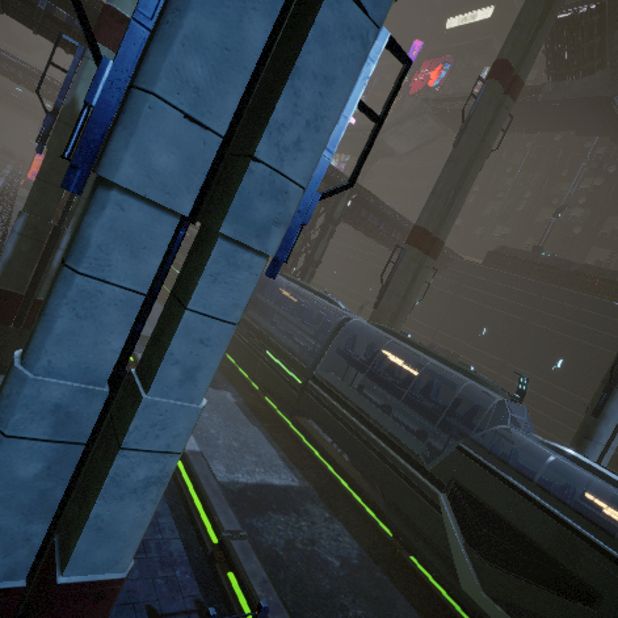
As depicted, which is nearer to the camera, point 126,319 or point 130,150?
point 130,150

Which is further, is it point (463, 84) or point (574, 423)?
point (463, 84)

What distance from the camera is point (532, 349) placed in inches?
1127

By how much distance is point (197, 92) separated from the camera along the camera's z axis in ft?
13.0

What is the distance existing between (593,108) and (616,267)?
1320cm

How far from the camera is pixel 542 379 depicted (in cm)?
2745

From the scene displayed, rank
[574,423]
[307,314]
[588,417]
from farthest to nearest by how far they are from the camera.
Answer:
1. [574,423]
2. [307,314]
3. [588,417]

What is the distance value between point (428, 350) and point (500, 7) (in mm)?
59810

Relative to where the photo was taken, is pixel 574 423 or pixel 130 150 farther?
pixel 574 423

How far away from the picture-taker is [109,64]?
149 inches

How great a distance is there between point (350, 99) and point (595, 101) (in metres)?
34.6

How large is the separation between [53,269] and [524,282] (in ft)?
94.7

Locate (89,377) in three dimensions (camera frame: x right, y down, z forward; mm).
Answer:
(-2313, 713, 4371)

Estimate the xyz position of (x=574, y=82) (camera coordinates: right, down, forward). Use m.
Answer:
(19.54, -16.82, 31.23)

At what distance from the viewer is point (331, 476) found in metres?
16.2

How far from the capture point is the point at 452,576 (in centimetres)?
1138

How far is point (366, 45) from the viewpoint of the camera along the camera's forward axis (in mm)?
4769

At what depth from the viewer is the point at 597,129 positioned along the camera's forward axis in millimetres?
34512

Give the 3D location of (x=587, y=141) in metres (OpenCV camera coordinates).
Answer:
(27.04, -16.43, 41.37)

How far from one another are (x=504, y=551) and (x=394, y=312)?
44.4 feet

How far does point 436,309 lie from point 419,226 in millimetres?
15144

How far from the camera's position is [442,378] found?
15458 millimetres

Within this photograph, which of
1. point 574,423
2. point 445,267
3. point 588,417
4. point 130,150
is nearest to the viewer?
point 130,150
